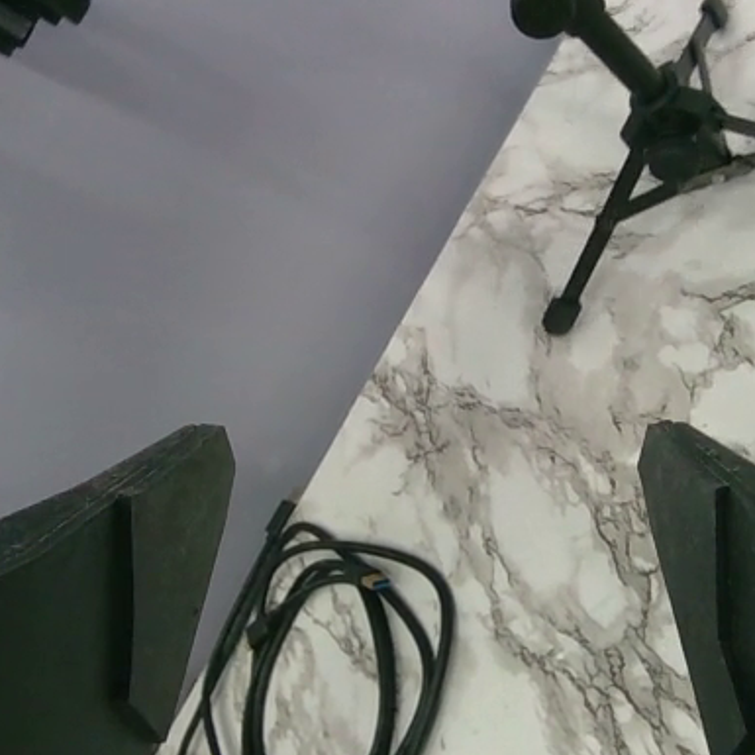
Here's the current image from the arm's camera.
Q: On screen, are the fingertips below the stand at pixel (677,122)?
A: Yes.
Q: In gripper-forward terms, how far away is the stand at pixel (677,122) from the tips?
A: Approximately 19.4 centimeters.
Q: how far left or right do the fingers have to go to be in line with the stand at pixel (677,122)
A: Close to 9.6 centimeters to the right.
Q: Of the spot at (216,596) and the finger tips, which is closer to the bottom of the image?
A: The spot at (216,596) is nearer the bottom of the image than the finger tips.
